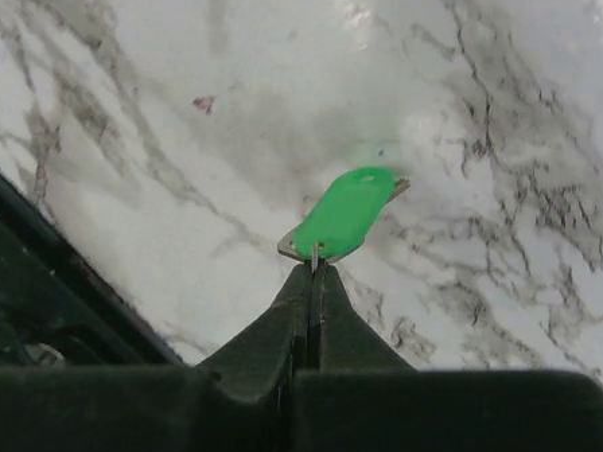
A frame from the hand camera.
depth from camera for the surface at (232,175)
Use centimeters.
~20.4cm
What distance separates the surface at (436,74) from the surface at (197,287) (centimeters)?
~14.8cm
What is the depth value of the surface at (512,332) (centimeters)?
~21.7cm
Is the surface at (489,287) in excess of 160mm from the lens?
yes
